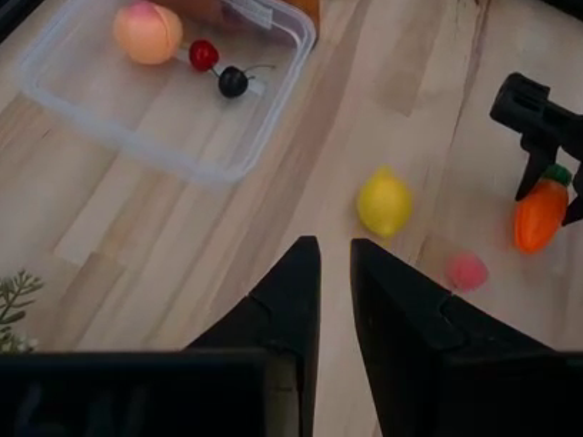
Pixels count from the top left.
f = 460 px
**what sideways direction should the peach-pink fruit at pixel (149, 30) move in to be centred in the image horizontally?
A. left
B. right**
B.

**Does the peach-pink fruit at pixel (149, 30) have a width above 1.1 inches?
A. No
B. Yes**
B.

